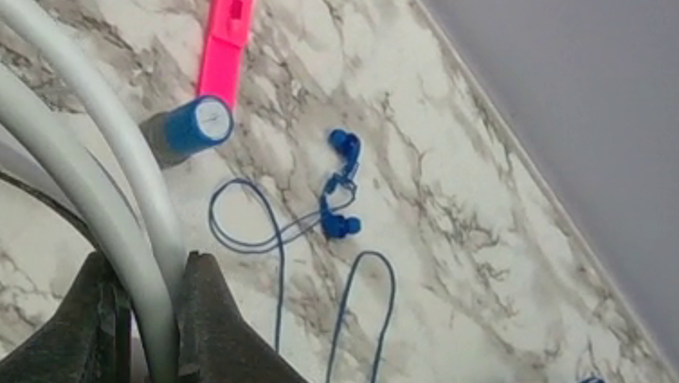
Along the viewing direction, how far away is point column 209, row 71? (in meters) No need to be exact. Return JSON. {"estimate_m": 0.48}
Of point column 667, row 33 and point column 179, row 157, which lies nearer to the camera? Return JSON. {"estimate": "point column 179, row 157"}
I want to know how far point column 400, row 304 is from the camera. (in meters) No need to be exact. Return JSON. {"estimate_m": 0.56}
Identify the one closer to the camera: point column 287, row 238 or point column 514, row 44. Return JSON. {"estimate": "point column 287, row 238"}
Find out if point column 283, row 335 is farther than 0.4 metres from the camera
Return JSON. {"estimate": true}
